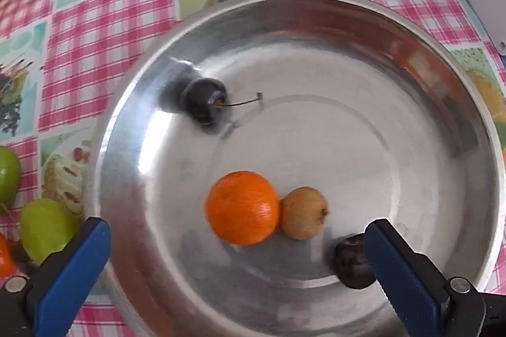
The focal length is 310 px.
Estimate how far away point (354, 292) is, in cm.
14.2
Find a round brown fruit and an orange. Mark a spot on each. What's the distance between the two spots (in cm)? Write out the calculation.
Round brown fruit: at (304, 207), depth ≈ 14.1 cm
Orange: at (241, 205), depth ≈ 13.6 cm
Difference across the image ≈ 3.0 cm
Depth difference = 14.1 − 13.6 = 0.5 cm
Straight-line distance = √(difference across the image² + depth difference²) = √(3.0² + 0.5²) = 3.0 cm
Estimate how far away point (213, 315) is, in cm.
14.5
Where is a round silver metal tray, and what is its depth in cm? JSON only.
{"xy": [368, 113], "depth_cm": 17.6}
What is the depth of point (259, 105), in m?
0.186
